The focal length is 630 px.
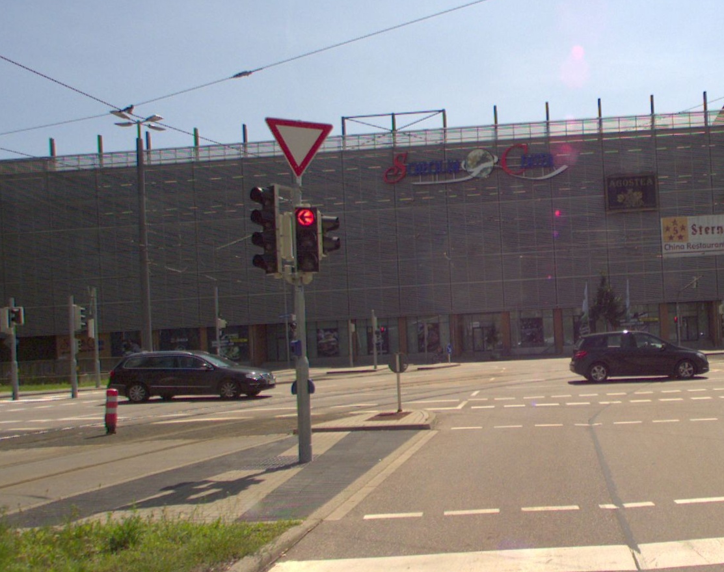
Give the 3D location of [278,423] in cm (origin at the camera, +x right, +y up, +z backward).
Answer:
(-149, -268, -1308)

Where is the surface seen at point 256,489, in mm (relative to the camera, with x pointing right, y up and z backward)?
(-1012, -2087, -6960)

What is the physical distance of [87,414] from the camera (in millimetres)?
18573

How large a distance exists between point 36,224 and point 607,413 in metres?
79.8

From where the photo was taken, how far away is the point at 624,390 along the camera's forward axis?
49.8ft

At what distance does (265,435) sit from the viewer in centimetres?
1148

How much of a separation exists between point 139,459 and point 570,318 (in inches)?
2220

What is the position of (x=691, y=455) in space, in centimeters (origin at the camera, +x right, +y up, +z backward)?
(399, -204, -688)

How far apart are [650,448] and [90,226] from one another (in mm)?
77203

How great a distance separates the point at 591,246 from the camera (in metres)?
60.1

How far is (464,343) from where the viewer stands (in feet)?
217

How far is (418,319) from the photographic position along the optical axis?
6609 centimetres

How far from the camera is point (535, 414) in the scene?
1170 cm

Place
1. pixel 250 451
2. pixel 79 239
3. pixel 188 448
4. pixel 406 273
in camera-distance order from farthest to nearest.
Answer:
pixel 79 239
pixel 406 273
pixel 188 448
pixel 250 451

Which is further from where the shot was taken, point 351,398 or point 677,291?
point 677,291

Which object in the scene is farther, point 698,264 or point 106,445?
point 698,264

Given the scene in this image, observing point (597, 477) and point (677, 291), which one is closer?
point (597, 477)

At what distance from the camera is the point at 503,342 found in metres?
62.7

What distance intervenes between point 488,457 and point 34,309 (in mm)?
78838

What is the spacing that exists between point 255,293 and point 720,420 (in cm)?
6389

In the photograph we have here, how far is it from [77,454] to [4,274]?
76758mm

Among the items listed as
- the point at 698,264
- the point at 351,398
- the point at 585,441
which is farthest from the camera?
the point at 698,264

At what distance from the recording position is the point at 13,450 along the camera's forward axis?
12081 millimetres
